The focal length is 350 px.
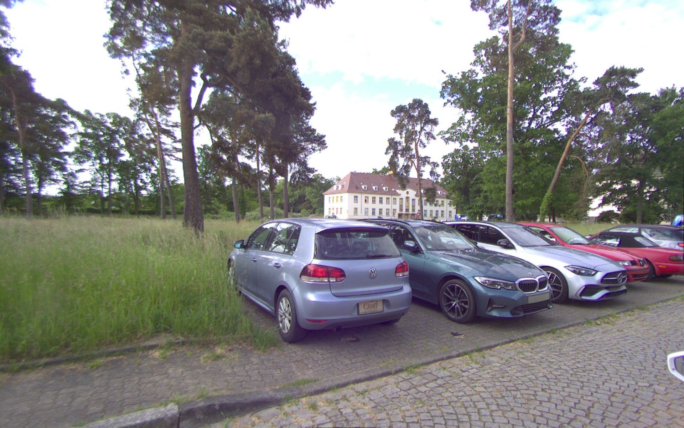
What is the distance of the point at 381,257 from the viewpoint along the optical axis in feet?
14.3

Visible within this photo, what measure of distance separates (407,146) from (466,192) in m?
24.2

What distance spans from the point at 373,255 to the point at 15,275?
4.09 meters

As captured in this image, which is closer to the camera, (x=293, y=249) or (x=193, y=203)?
(x=293, y=249)

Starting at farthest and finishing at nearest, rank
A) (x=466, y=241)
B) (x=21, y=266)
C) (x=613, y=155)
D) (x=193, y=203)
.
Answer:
(x=613, y=155)
(x=193, y=203)
(x=466, y=241)
(x=21, y=266)

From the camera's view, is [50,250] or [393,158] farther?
[393,158]

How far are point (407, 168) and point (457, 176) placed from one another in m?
20.3

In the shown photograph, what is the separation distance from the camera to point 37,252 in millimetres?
4219

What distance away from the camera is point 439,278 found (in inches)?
226

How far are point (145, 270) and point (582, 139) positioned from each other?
54108 mm

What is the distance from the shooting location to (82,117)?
261 feet

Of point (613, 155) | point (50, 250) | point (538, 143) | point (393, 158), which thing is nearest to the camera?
point (50, 250)

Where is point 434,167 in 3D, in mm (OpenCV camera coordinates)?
(15722, -8260, 61733)

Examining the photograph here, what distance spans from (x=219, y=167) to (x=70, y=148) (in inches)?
3548

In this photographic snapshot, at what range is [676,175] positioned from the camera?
47901 millimetres

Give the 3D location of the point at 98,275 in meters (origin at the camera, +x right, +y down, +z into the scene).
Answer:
(-3.05, 0.69, 4.35)

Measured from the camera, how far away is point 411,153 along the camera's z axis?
208 ft

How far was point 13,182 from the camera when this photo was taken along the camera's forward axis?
6785cm

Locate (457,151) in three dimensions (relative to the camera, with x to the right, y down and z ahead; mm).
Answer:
(24792, -13632, 76678)

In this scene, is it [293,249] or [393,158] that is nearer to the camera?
[293,249]

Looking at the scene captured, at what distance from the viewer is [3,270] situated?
396cm

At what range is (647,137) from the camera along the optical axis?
49.6 meters

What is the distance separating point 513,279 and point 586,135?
1963 inches
